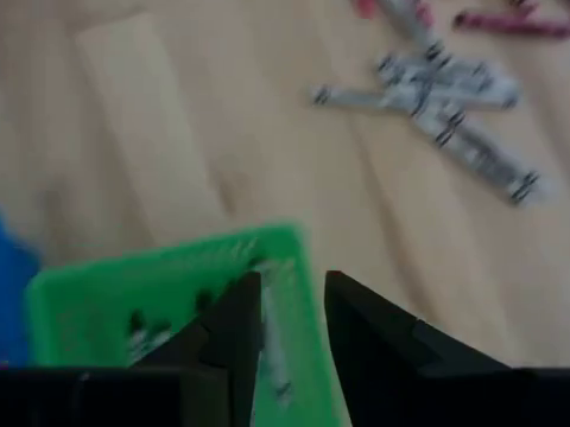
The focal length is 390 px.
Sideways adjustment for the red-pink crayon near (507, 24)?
0.149 m to the right
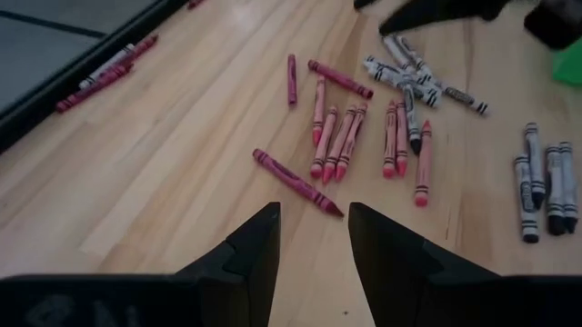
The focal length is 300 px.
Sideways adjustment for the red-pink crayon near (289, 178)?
0.013 m to the left
